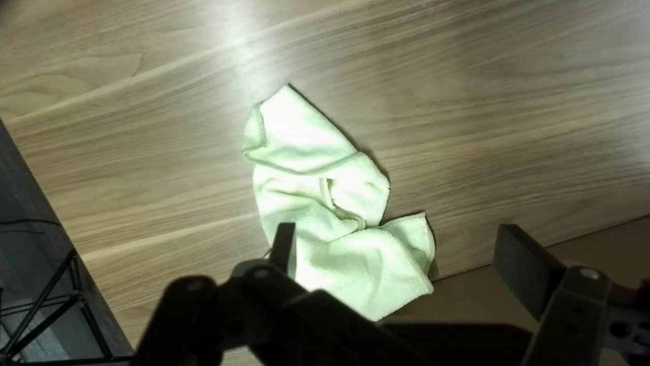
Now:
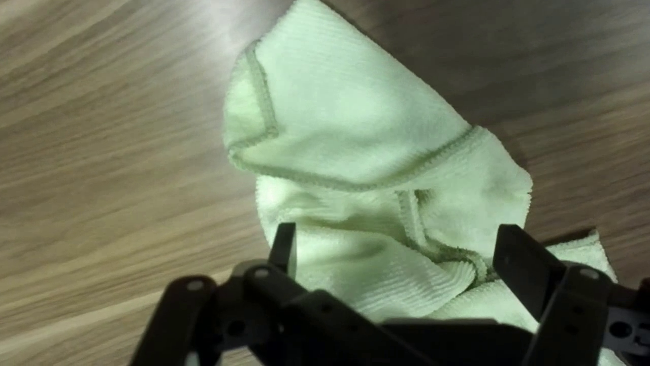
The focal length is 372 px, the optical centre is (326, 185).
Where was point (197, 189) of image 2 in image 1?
[222, 171]
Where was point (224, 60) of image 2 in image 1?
[244, 109]
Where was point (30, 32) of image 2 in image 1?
[153, 87]
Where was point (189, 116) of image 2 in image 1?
[224, 133]
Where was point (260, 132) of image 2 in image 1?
[257, 145]
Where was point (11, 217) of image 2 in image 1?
[120, 176]
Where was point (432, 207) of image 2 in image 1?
[336, 188]
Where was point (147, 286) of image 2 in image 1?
[188, 223]
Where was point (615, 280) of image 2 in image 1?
[435, 239]
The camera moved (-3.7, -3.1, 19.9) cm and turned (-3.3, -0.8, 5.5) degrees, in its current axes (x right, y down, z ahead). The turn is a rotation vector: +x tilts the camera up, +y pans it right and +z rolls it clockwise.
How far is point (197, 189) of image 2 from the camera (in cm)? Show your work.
Same point in image 1: (222, 171)
Lens distortion: small
Corrected for the turn = (222, 171) rotated by (3.3, 0.8, -5.5) degrees = (225, 159)
Shift in y = 159 - 189 = -30 px
Pixels from centre = 159 - 185 = -26 px
Depth = (focal length * move down - pixels from centre * move ahead) / shift = (372 * (-3.1) - (-26) * 19.9) / (-30) = (-1153.2 - (-517.4)) / (-30) = -635.8 / (-30) = 21.2 cm
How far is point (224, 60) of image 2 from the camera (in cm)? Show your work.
Same point in image 1: (244, 109)
Lens distortion: small
Corrected for the turn = (244, 109) rotated by (3.3, 0.8, -5.5) degrees = (240, 95)
Shift in y = 95 - 60 = 35 px
Pixels from centre = 95 - 185 = -90 px
Depth = (focal length * move down - pixels from centre * move ahead) / shift = (372 * (-3.1) - (-90) * 19.9) / 35 = (-1153.2 - (-1791)) / 35 = 637.8 / 35 = 18.2 cm
